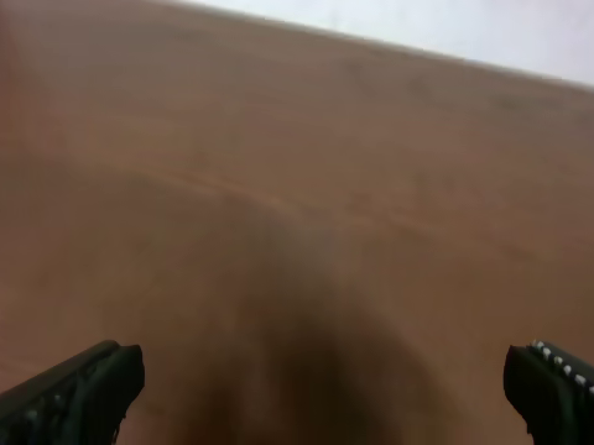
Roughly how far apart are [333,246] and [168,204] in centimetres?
12.3

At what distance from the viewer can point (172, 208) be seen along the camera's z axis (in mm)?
297

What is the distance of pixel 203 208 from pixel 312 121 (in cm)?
15.3

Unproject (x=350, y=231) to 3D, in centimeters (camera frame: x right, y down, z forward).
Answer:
(4.0, 0.7, 29.8)

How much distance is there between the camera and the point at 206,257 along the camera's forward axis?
0.269m

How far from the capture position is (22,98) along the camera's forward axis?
1.226 ft

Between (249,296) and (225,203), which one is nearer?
(249,296)

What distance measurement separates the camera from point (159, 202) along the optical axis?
30.0 cm

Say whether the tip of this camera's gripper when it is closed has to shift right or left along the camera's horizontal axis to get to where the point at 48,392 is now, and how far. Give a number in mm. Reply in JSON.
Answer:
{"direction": "left", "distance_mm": 48}

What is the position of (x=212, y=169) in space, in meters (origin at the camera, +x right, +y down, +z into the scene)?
(-0.068, -0.042, 0.330)

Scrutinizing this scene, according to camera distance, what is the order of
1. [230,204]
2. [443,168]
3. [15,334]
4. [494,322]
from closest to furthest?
1. [15,334]
2. [494,322]
3. [230,204]
4. [443,168]

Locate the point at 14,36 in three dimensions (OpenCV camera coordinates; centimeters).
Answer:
(-30.0, -19.8, 44.9)

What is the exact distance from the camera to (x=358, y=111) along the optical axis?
414 millimetres

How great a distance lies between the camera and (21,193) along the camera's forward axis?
11.54 inches

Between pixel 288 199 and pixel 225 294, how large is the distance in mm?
96

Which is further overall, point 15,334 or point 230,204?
point 230,204

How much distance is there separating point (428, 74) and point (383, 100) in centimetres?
10.3

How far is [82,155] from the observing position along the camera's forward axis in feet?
1.073

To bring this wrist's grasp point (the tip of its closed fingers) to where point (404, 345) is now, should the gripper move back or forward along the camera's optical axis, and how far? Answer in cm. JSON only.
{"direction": "forward", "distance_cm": 14.3}

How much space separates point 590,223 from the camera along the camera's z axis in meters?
0.331

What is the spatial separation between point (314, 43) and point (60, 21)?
0.300m

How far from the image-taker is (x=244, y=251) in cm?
27.6

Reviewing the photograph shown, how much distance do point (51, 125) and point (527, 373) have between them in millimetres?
386

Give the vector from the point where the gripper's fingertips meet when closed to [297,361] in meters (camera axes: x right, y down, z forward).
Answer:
(-0.006, 0.044, 0.131)

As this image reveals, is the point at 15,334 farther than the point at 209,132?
No

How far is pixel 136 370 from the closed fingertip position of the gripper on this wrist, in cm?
4.4

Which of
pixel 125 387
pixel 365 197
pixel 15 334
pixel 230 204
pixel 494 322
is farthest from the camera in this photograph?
pixel 365 197
